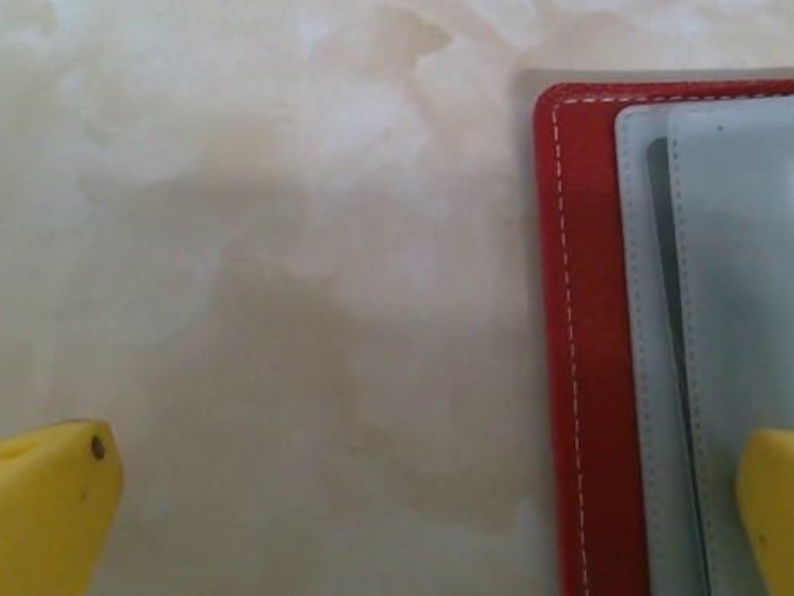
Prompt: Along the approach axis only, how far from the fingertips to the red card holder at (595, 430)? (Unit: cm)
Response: roughly 0.7 centimetres

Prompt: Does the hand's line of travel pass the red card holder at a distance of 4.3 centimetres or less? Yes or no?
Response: yes

